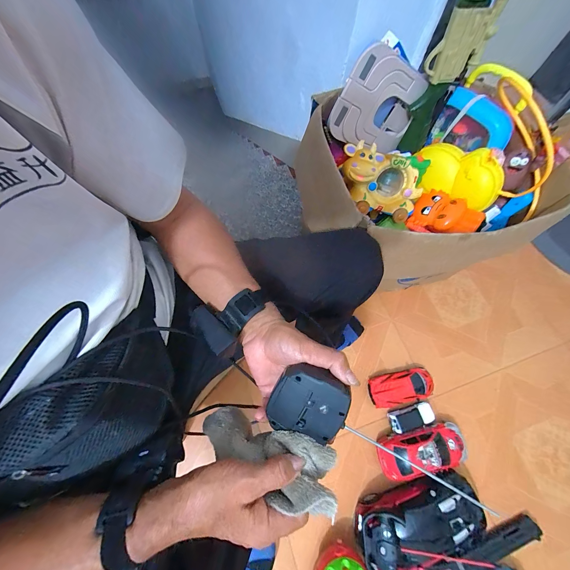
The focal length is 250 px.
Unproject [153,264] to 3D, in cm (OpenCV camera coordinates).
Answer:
(-19.2, -3.0, 37.1)

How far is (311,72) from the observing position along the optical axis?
2.421 feet

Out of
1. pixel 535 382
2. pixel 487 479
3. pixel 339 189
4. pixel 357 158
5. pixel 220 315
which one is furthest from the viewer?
pixel 535 382

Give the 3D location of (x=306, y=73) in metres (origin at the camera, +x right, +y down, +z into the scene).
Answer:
(0.065, -0.638, 0.765)

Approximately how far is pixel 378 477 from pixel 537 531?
40.1 cm

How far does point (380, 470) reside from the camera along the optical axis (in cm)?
65.5

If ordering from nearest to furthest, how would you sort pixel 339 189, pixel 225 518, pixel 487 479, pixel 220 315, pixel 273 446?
pixel 225 518
pixel 273 446
pixel 220 315
pixel 339 189
pixel 487 479

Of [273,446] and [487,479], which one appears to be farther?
[487,479]

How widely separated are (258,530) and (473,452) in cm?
75.5

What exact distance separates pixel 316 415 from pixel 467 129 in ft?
2.545

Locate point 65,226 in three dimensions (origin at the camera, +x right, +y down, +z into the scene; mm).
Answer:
(-188, -50, 217)

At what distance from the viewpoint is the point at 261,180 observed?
121.7cm

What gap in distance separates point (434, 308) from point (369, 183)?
49.9cm

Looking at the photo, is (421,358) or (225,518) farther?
(421,358)

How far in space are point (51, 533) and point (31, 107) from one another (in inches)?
13.16

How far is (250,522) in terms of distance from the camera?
228 mm

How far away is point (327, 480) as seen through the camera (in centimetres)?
68.1

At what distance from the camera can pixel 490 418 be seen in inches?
28.82

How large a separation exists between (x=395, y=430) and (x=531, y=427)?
1.337 ft

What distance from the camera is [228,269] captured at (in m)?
0.329

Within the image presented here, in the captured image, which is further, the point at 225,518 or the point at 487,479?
the point at 487,479

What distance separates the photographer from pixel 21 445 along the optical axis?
212mm

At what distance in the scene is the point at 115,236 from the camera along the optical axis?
0.274 m
